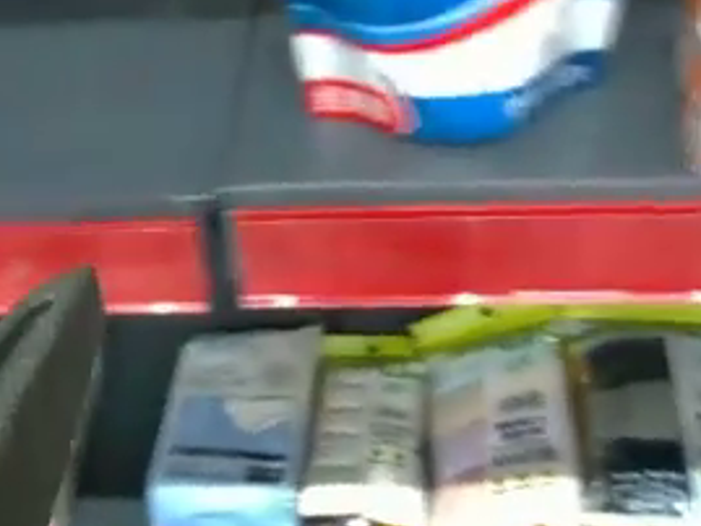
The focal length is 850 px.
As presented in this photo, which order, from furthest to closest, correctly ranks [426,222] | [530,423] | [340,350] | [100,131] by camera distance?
[340,350] → [530,423] → [100,131] → [426,222]

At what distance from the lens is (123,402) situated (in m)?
0.788

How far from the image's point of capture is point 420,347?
77.2 cm

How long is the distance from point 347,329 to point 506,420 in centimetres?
18.7

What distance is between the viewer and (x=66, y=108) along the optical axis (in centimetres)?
39.9

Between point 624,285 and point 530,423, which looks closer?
point 624,285

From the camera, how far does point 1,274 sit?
35.2cm

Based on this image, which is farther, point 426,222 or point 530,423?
point 530,423

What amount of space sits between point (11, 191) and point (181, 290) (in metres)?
0.080

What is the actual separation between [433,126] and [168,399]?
0.511m

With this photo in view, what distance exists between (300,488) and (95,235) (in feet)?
1.279

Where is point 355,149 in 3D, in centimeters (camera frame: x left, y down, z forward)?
(-0.1, -4.6, 35.6)

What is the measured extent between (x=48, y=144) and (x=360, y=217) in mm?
146

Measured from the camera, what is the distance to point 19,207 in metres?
0.347

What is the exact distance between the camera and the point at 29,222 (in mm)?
345

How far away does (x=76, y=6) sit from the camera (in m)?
0.466

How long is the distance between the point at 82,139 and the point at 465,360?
43.6cm

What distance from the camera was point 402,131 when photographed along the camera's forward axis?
13.97 inches

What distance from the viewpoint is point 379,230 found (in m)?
0.332

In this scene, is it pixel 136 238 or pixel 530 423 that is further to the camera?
pixel 530 423

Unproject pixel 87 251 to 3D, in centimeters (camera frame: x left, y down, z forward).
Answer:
(10.5, -0.4, 34.5)

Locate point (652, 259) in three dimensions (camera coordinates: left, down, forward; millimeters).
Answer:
(-113, -1, 330)

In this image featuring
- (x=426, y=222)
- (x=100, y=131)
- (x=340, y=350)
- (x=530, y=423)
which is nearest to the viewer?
(x=426, y=222)
